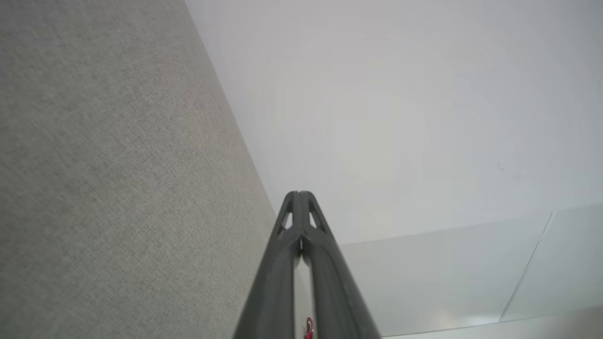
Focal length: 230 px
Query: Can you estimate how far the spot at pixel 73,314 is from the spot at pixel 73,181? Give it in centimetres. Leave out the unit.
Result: 7.4
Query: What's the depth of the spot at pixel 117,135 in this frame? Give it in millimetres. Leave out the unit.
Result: 162
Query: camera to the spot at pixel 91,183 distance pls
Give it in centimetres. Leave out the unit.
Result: 14.0
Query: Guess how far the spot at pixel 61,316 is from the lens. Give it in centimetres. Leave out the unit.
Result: 11.2
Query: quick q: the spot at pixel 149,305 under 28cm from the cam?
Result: Yes.
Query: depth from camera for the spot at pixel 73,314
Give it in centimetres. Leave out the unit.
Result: 11.7
